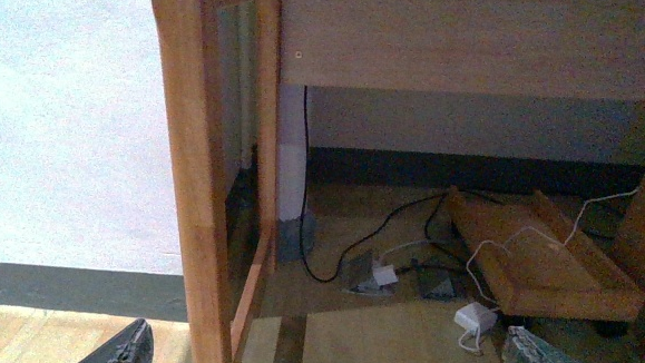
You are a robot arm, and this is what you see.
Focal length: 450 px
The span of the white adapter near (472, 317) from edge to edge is 0.06m.
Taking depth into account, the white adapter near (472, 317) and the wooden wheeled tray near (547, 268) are 0.21m apart.
